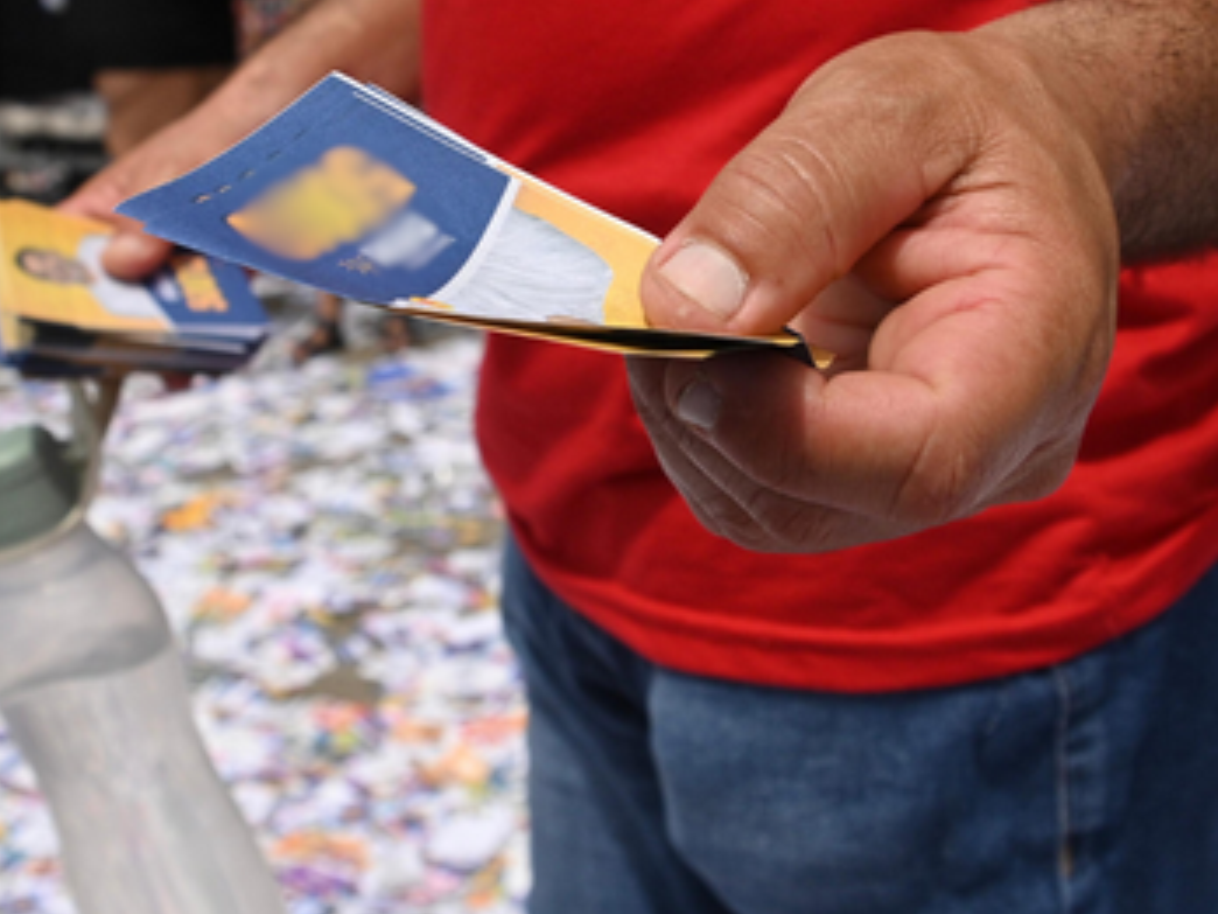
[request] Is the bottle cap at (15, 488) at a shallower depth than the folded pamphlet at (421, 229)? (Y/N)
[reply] N.
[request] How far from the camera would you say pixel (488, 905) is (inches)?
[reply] The camera sees pixel (488, 905) at a depth of 43.4 inches.
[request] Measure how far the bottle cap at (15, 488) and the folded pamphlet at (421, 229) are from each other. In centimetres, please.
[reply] The bottle cap at (15, 488) and the folded pamphlet at (421, 229) are 30.4 centimetres apart.
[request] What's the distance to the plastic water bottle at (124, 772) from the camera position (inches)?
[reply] In this image, the depth of the plastic water bottle at (124, 772) is roughly 29.9 inches.
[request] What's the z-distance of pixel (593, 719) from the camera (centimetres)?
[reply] Along the camera's viewing axis, pixel (593, 719) is 57.3 centimetres out.
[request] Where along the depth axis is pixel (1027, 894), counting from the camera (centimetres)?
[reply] The distance between the lens and pixel (1027, 894) is 50.1 centimetres.
